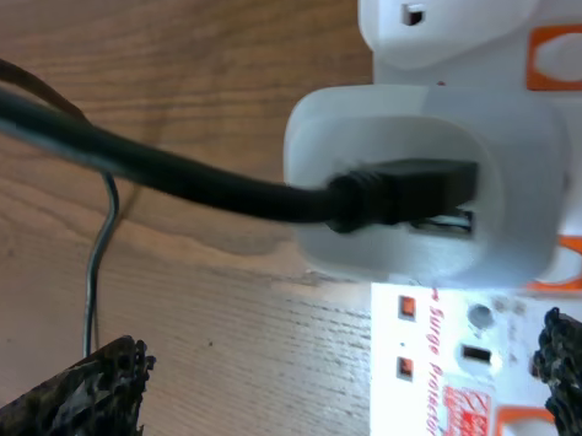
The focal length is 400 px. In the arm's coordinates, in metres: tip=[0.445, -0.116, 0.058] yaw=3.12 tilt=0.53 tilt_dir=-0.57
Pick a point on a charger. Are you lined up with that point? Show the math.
Charger: pixel (481, 246)
Spot straight below the gripper: (385, 298)
Gap right in the image ≈ 0.032 m
Gap up in the image ≈ 0.029 m
Image right, in the arm's axes = (cos(yaw), sin(yaw)) = (cos(3.12), sin(3.12)) = (-1.000, 0.022)
Image up, in the arm's axes = (-sin(yaw), cos(yaw)) = (-0.022, -1.000)
Move = gap right × image right + gap up × image up = 0.032 × (-1.000, 0.022) + 0.029 × (-0.022, -1.000) = (-0.033, -0.028) m
Goal = tip + move = (0.445, -0.116) + (-0.033, -0.028) = (0.412, -0.144) m
Length of the move = √((-0.033)² + (-0.028)²) = 0.043 m
Lined up (within 0.02 m)? 0.043 ≥ 0.02, so no
